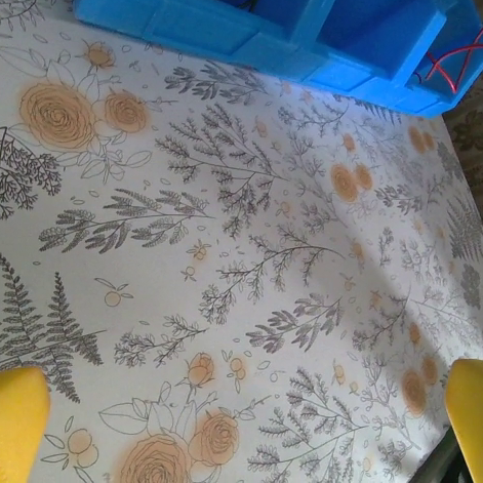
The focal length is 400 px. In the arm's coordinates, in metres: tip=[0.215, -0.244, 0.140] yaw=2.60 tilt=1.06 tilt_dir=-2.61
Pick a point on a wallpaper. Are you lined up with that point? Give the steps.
Wallpaper: pixel (238, 262)
Where the gripper would land if lowered straight down: (70, 399)
Offset right in the picture ≈ 0.096 m
Offset up in the picture ≈ 0.088 m
Picture right, in the arm's axes = (cos(yaw), sin(yaw)) = (cos(2.60), sin(2.60)) = (-0.857, 0.516)
Picture up, in the arm's axes = (-sin(yaw), cos(yaw)) = (-0.516, -0.857)
Move = offset right · picture right + offset up · picture up = 0.096 · (-0.857, 0.516) + 0.088 · (-0.516, -0.857) = (-0.128, -0.026) m
Target = tip + move = (0.215, -0.244) + (-0.128, -0.026) = (0.087, -0.270) m
Distance to move = √((-0.128)² + (-0.026)²) = 0.131 m
Lined up (within 0.02 m)? 0.131 ≥ 0.02, so no
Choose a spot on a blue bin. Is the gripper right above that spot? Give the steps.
Blue bin: pixel (359, 44)
Where the gripper would land if lowered straight down: (70, 399)
Offset right in the picture ≈ 0.218 m
Offset up in the picture ≈ 0.339 m
Picture right, in the arm's axes = (cos(yaw), sin(yaw)) = (cos(2.60), sin(2.60)) = (-0.857, 0.516)
Picture up, in the arm's axes = (-sin(yaw), cos(yaw)) = (-0.516, -0.857)
Move = offset right · picture right + offset up · picture up = 0.218 · (-0.857, 0.516) + 0.339 · (-0.516, -0.857) = (-0.362, -0.178) m
Target = tip + move = (0.215, -0.244) + (-0.362, -0.178) = (-0.147, -0.422) m
Distance to move = √((-0.362)² + (-0.178)²) = 0.403 m
Lined up (within 0.02 m)? 0.403 ≥ 0.02, so no
